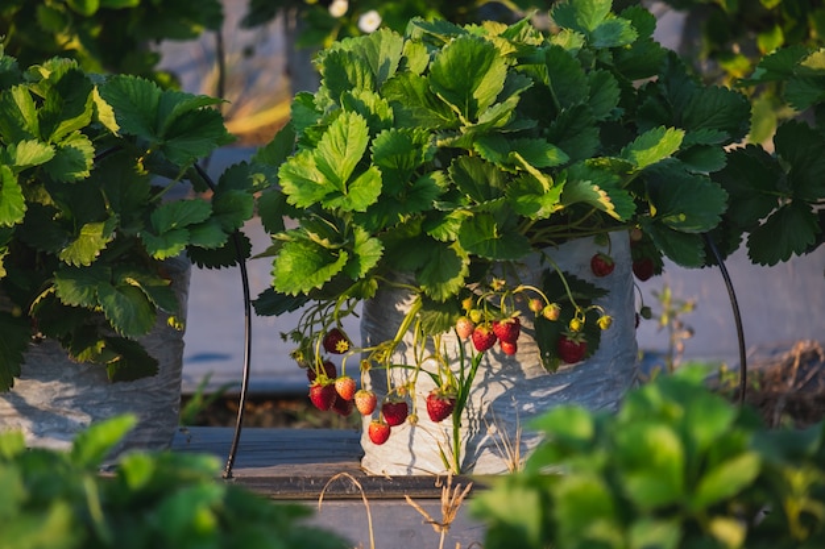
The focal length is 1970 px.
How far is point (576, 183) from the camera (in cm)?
167.1
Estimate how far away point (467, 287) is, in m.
1.766
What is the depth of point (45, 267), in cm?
180.3
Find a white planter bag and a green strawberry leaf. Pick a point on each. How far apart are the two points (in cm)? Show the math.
White planter bag: at (506, 377), depth ≈ 177.6 cm
Green strawberry leaf: at (468, 75), depth ≈ 170.4 cm
Gap in the image plane ≈ 26.8 cm
Depth gap = 177.6 − 170.4 = 7.2 cm
Total distance = √(gap in the image plane² + depth gap²) = √(26.8² + 7.2²) = 27.8 cm
